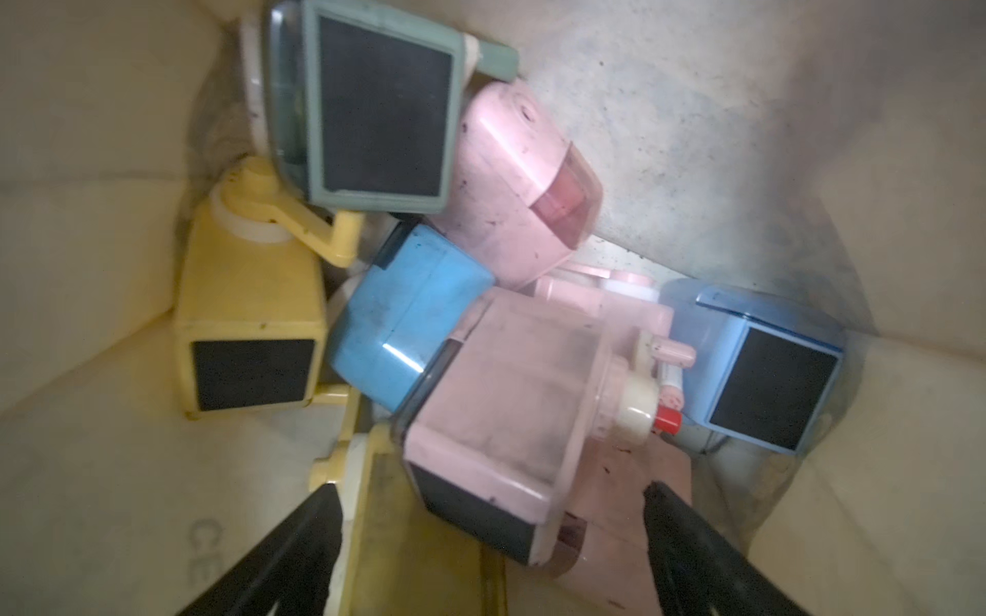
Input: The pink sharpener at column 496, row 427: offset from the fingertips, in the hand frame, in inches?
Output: 0.0 inches to the right, then 0.4 inches up, then 0.6 inches forward.
